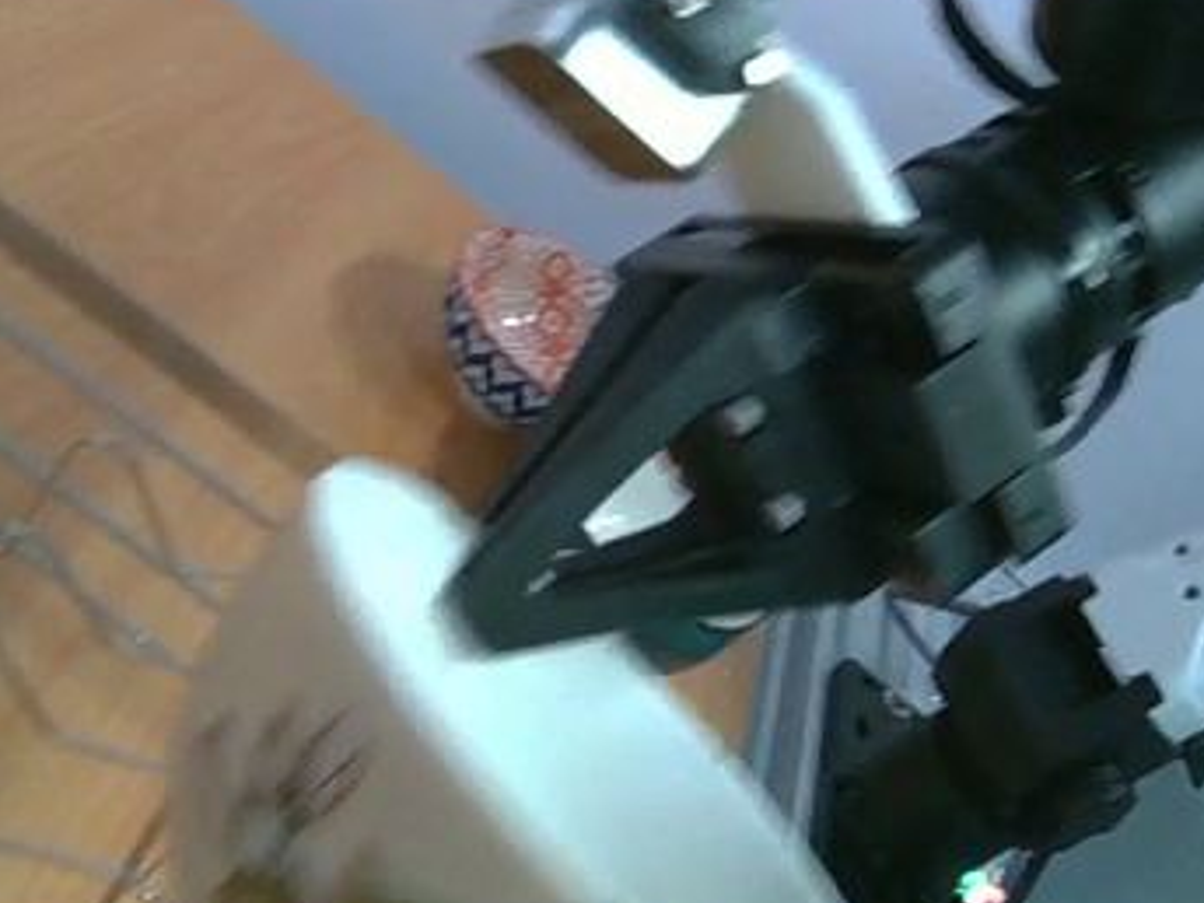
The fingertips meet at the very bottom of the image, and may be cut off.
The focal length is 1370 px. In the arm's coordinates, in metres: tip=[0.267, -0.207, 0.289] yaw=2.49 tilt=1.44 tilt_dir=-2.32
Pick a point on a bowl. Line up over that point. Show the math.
Bowl: pixel (474, 887)
Going straight down, the gripper lands: below the image
Error right in the image ≈ 0.019 m
Error up in the image ≈ 0.036 m
Image right, in the arm's axes = (cos(yaw), sin(yaw)) = (cos(2.49), sin(2.49)) = (-0.795, 0.606)
Image up, in the arm's axes = (-sin(yaw), cos(yaw)) = (-0.606, -0.795)
Move = error right × image right + error up × image up = 0.019 × (-0.795, 0.606) + 0.036 × (-0.606, -0.795) = (-0.037, -0.017) m
Goal = tip + move = (0.267, -0.207) + (-0.037, -0.017) = (0.230, -0.224) m
Distance to move = √((-0.037)² + (-0.017)²) = 0.041 m
Lined up already (within 0.02 m)? 0.041 ≥ 0.02, so no
